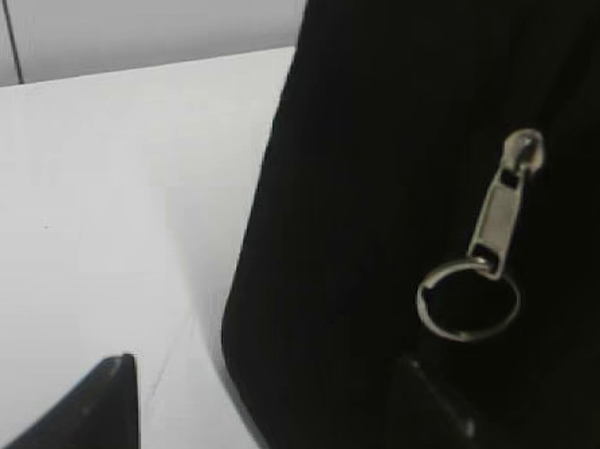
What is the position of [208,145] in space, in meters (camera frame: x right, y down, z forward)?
(-0.048, -0.042, 0.346)

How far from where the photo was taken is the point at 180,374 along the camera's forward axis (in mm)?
229

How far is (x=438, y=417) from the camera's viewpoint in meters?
0.095

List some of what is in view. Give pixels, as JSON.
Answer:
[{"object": "silver zipper", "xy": [500, 217]}]

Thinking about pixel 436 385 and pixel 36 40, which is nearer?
pixel 436 385

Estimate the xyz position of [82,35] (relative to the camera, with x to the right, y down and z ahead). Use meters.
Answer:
(-0.138, -0.121, 0.415)

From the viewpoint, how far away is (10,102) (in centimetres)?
33.7

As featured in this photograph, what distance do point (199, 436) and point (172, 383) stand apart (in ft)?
0.073

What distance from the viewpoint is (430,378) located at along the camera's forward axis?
0.107 meters

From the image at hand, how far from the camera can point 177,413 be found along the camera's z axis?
0.217 meters

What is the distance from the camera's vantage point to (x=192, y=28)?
44.9cm

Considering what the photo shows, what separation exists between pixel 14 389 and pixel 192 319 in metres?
0.067

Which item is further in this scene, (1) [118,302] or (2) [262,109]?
(2) [262,109]

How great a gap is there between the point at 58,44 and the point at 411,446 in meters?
0.380

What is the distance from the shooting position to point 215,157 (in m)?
0.337

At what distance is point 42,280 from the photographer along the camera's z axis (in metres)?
0.246

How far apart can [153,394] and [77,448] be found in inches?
5.57

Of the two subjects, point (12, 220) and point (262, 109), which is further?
point (262, 109)
